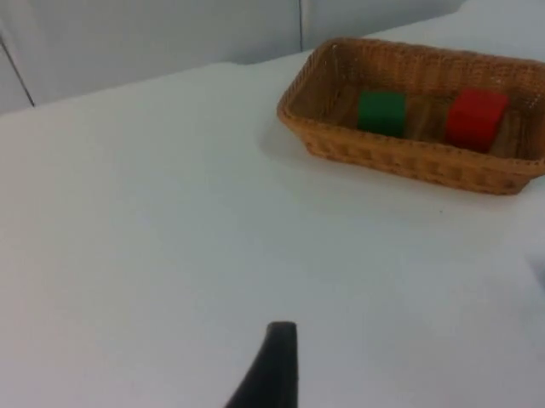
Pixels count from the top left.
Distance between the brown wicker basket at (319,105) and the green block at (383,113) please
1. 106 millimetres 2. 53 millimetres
1
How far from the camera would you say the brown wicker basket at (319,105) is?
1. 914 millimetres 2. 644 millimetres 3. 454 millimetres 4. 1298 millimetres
2
